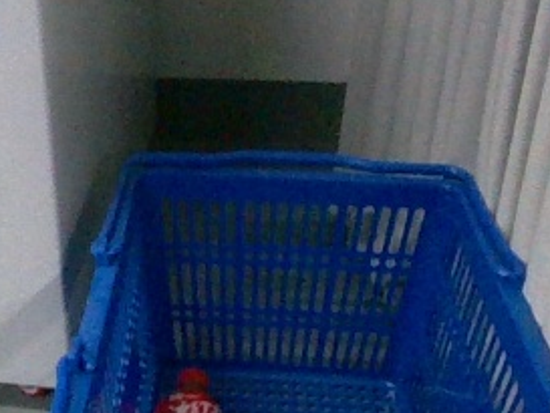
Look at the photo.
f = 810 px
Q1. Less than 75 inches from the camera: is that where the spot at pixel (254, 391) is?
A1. Yes

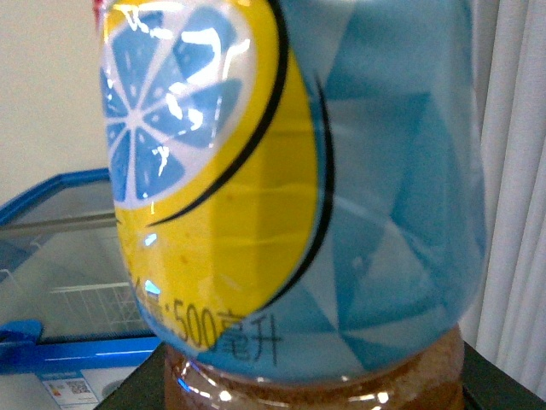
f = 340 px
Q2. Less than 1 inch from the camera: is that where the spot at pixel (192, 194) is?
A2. No

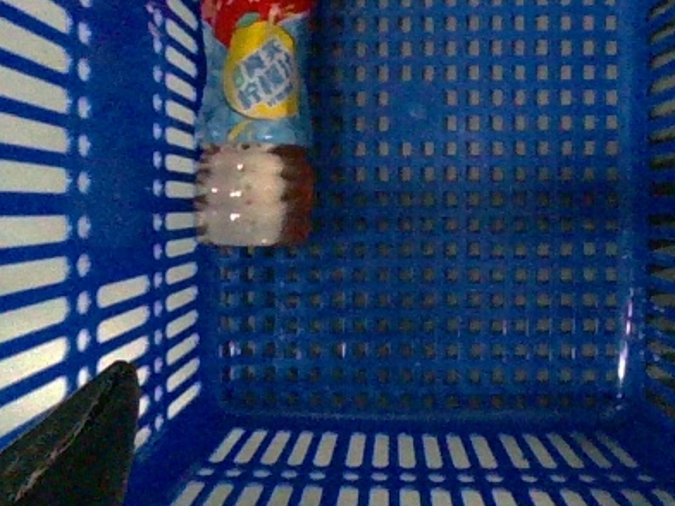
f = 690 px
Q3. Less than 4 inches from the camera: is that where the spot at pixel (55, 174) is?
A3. No

